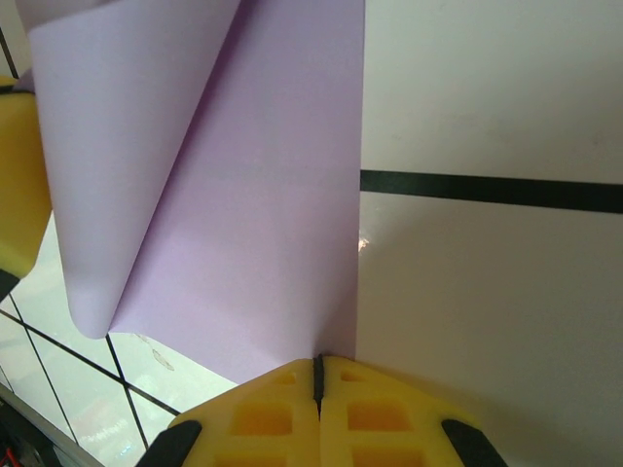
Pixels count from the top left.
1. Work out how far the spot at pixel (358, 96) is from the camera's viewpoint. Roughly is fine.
6 centimeters
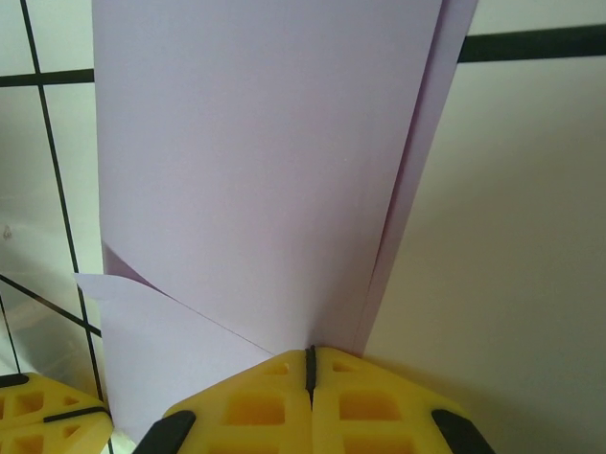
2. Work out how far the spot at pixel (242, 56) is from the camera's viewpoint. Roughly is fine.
8 centimeters
